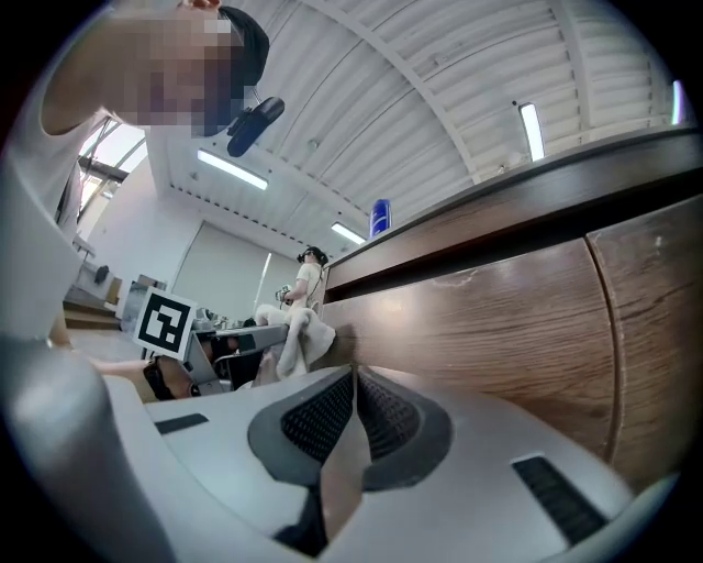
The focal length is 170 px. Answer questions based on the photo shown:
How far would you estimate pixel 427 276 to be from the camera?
0.19 metres

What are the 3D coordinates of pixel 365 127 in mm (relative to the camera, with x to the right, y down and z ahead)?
(127, -1908, 1604)

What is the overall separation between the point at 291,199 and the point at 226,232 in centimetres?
200.8

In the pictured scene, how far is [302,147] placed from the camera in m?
1.90

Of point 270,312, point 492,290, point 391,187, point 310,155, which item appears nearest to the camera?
point 492,290

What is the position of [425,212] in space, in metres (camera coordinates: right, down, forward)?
(0.094, -0.091, 0.202)

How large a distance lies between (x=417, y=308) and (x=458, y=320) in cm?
4.7

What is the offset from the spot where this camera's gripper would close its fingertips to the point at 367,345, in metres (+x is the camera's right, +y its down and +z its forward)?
(0.024, 0.034, 0.108)

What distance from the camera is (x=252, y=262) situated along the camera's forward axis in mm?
3693

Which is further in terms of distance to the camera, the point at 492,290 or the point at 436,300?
the point at 436,300

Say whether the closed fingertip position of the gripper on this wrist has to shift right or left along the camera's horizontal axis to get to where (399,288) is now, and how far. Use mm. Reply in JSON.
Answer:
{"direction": "right", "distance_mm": 63}

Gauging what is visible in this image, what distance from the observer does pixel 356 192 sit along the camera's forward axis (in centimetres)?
263.9

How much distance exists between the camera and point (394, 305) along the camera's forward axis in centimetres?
20.3

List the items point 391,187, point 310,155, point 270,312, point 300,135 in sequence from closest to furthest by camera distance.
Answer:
point 270,312, point 300,135, point 310,155, point 391,187

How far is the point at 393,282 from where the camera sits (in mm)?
231

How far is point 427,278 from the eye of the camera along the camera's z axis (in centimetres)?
19.1

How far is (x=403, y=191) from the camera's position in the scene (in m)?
2.51

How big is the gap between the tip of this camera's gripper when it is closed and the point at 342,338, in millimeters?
154

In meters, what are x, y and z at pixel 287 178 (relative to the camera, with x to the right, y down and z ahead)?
(-1.060, -1.606, 2.241)

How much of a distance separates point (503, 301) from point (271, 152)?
9.812ft

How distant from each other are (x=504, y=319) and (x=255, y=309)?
169.28 inches

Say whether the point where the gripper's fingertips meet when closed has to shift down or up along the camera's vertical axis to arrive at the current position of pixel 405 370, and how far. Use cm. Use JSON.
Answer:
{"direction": "down", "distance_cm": 4.4}

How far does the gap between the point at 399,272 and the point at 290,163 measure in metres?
2.83

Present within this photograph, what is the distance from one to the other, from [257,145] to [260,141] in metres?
0.10

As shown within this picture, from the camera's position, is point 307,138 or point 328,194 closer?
point 307,138

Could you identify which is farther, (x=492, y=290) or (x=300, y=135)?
(x=300, y=135)

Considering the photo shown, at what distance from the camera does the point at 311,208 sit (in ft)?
10.10
